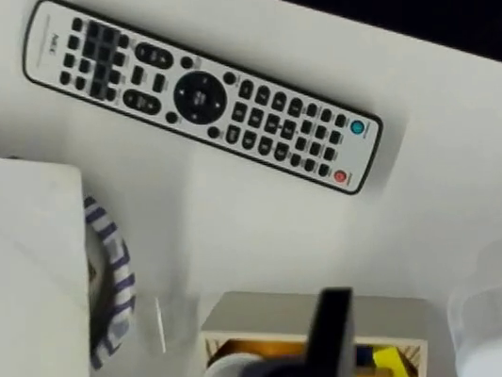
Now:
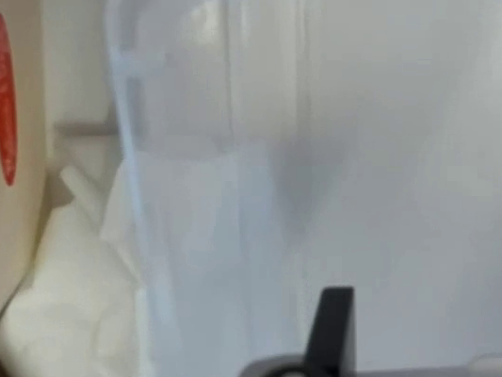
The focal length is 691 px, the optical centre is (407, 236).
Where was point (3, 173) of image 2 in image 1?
out of view
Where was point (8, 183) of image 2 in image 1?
out of view
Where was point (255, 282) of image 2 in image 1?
out of view
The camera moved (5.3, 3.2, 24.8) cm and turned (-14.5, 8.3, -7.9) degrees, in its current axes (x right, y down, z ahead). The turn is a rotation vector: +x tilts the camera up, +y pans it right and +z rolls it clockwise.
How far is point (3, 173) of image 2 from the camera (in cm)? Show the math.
Match in image 1: out of view, so can't triangulate
Estimated depth ~ 20.7 cm
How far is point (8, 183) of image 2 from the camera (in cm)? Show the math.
Match in image 1: out of view, so can't triangulate
Estimated depth ~ 21.1 cm
